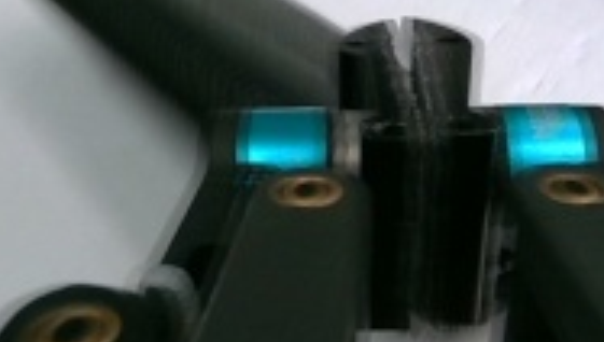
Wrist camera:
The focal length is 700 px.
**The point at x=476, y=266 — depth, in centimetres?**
9.7 centimetres

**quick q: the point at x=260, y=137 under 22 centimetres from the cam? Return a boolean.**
true

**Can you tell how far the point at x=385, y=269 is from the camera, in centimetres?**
9.6 centimetres

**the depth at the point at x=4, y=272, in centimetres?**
19.4 centimetres

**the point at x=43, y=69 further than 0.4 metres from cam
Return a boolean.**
false

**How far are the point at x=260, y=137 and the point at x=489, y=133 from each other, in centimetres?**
3.0 centimetres

